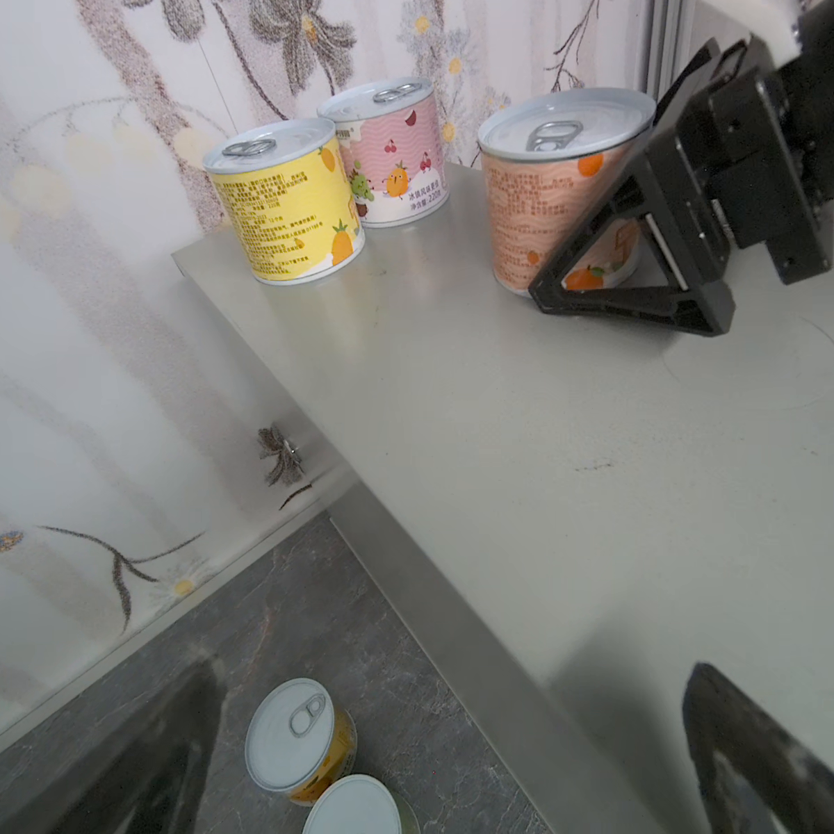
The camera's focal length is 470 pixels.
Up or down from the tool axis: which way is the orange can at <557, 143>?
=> up
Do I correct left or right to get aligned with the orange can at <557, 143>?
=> right
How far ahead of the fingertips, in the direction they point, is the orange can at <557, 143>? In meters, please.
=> 0.149
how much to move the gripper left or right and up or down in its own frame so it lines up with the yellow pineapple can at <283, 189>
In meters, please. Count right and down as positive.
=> [-0.083, -0.076]
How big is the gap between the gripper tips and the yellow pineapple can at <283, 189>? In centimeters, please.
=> 23.4
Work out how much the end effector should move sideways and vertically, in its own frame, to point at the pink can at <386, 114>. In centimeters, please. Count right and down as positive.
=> [-3.3, -11.1]
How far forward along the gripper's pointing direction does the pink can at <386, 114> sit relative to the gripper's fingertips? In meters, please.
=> 0.249
